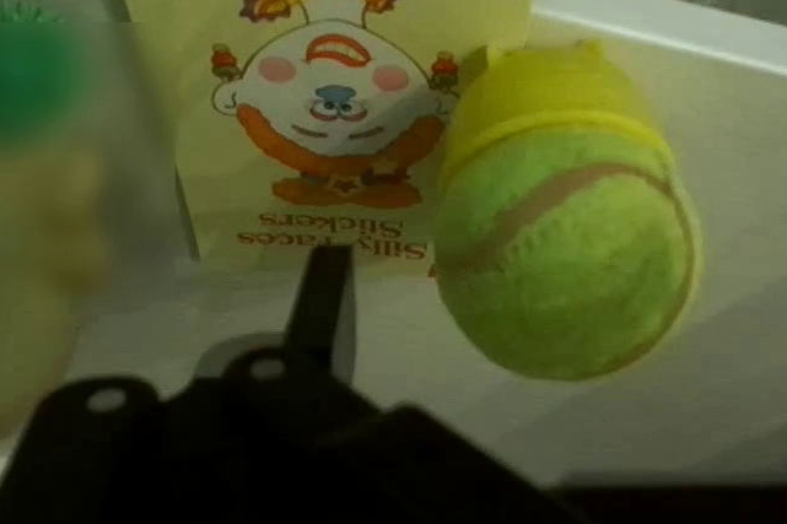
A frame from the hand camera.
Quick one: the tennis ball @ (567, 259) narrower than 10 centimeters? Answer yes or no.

Yes

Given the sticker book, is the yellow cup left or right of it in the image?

Right

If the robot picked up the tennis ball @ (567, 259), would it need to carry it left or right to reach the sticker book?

Left

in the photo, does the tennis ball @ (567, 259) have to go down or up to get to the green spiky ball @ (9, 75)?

Up

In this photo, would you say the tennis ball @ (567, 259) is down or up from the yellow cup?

Down

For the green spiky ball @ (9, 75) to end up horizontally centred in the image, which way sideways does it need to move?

Right

